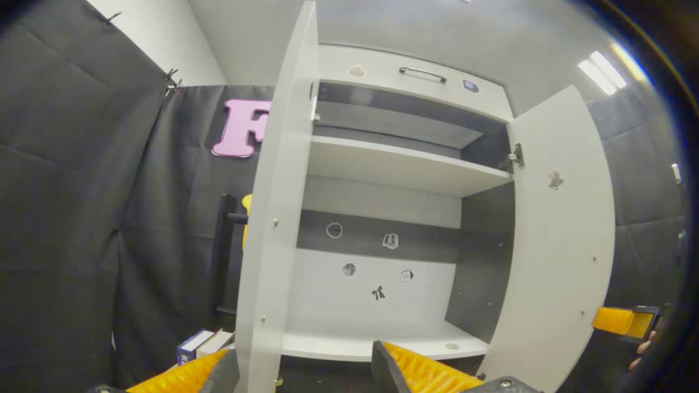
Q1. Where in the image do you see the shoe cabinet, and how far from the camera (in cm)?
A1. (400, 171), 61.2 centimeters

Q2. The point at (333, 46) to the point at (498, 292), how far? (Unit: cm)
A2. 81.2

Q3. From the camera, how far is the point at (131, 118)? (Unit: cm)
A3. 73.6

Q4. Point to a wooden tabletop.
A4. wooden tabletop not visible

